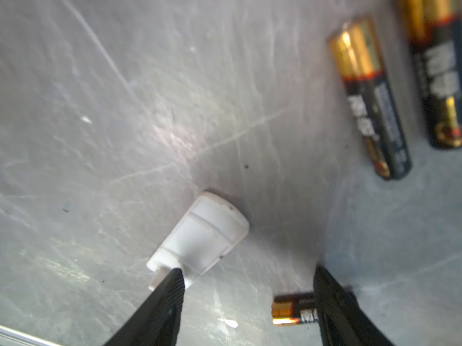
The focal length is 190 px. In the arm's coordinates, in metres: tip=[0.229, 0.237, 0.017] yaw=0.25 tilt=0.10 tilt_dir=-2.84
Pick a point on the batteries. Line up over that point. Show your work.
Batteries: pixel (292, 308)
Where the gripper would land: (250, 270)
Gap right in the picture ≈ 0.023 m
Gap up in the picture ≈ -0.023 m
Picture right, in the arm's axes = (cos(yaw), sin(yaw)) = (cos(0.25), sin(0.25)) = (0.969, 0.247)
Picture up, in the arm's axes = (-sin(yaw), cos(yaw)) = (-0.247, 0.969)
Move = gap right × picture right + gap up × picture up = 0.023 × (0.969, 0.247) + (-0.023) × (-0.247, 0.969) = (0.028, -0.017) m
Target = tip + move = (0.229, 0.237) + (0.028, -0.017) = (0.257, 0.220) m
Length of the move = √(0.028² + (-0.017)²) = 0.033 m
Lined up to begin with (within 0.02 m)? 0.033 ≥ 0.02, so no
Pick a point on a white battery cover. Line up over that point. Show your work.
White battery cover: pixel (200, 236)
Where the gripper would land: (250, 270)
Gap right in the picture ≈ -0.022 m
Gap up in the picture ≈ 0.024 m
Picture right, in the arm's axes = (cos(yaw), sin(yaw)) = (cos(0.25), sin(0.25)) = (0.969, 0.247)
Picture up, in the arm's axes = (-sin(yaw), cos(yaw)) = (-0.247, 0.969)
Move = gap right × picture right + gap up × picture up = -0.022 × (0.969, 0.247) + 0.024 × (-0.247, 0.969) = (-0.027, 0.018) m
Target = tip + move = (0.229, 0.237) + (-0.027, 0.018) = (0.202, 0.255) m
Length of the move = √((-0.027)² + 0.018²) = 0.032 m
Lined up to begin with (within 0.02 m)? 0.032 ≥ 0.02, so no
